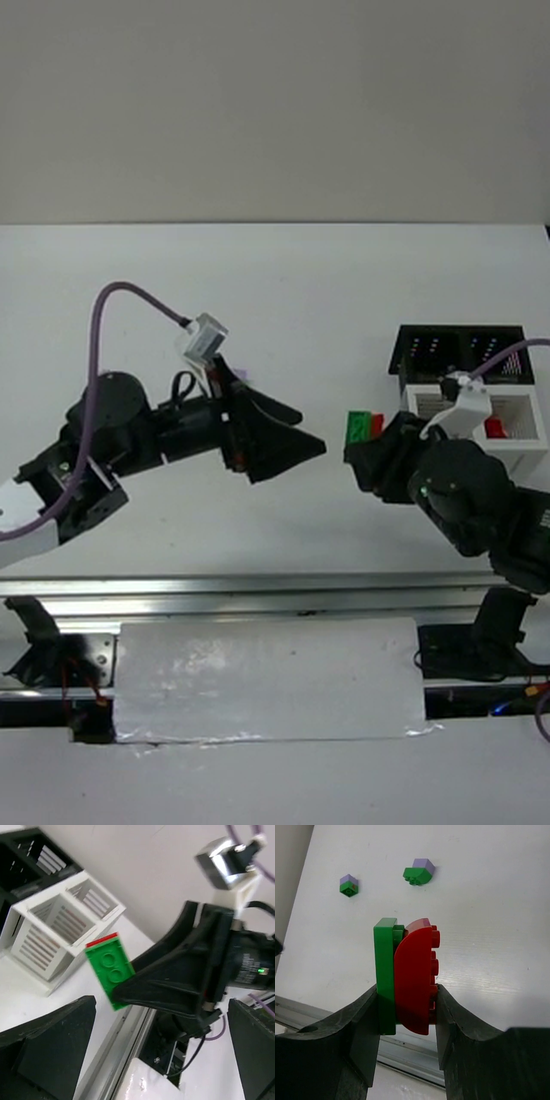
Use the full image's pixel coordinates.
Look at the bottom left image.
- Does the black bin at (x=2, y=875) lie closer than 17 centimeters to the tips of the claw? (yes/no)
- no
